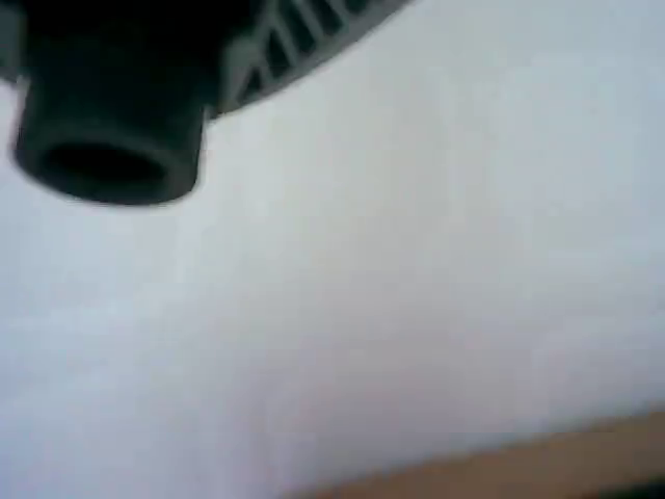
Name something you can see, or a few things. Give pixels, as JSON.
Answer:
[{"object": "black sleeve", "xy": [107, 136]}]

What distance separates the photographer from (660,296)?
0.766ft
